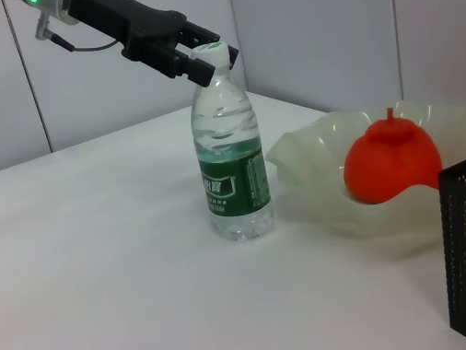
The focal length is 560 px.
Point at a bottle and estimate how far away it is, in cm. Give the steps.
Location: (225, 129)
Endpoints: (209, 44), (245, 239)
Size in pixels = √((245 − 209)² + (239 − 44)²) = 198 px
Real size ≈ 18.1 cm
Distance from the camera = focal length × real size ÷ size in pixels = 560 × 18.1 ÷ 198 = 51.2 cm
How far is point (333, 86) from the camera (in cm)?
77.5
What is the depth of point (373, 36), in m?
0.67
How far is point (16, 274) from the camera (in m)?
0.55
